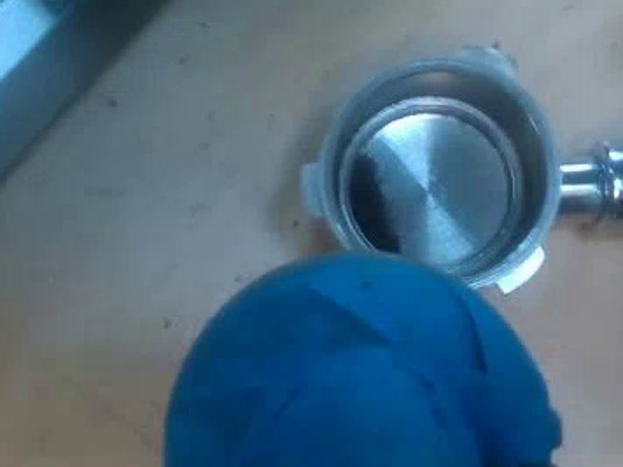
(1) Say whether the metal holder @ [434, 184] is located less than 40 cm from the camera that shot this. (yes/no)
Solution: yes
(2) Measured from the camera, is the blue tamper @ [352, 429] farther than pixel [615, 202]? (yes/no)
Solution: no
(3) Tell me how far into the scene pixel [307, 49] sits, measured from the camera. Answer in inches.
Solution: 12.0 in
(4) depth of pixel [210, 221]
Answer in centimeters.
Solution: 29.4 cm
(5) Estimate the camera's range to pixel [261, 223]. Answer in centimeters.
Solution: 29.5 cm
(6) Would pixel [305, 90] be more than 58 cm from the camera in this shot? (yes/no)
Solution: no
